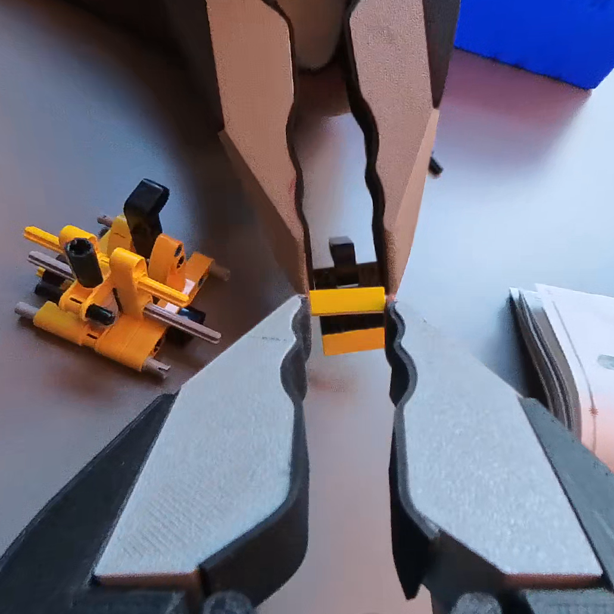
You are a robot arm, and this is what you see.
In the actual world, pixel <68, 15> is how far from pixel <401, 455>?
about 29.7 centimeters
What depth would a depth sensor at the camera report for pixel <353, 557>?
about 15.4 centimeters
Which has the lower depth value, pixel <513, 293> or pixel <192, 498>?
pixel <192, 498>
For this image, is the camera closer to pixel <68, 15> or not, when compared with pixel <501, 535>? Answer yes or no.
no
From the camera's point of view, is pixel <401, 455> or pixel <240, 59> farther away?
pixel <240, 59>
